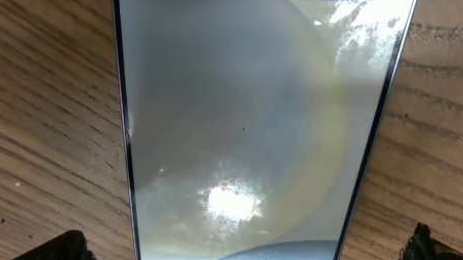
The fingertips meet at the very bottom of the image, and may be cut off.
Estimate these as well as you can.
What left/right and up/down correction puts the phone dead ahead of the jaws? Measure in inches. Answer in a sentence. -> Lining up the fingers on the phone means moving them 0.1 in right and 2.3 in up.
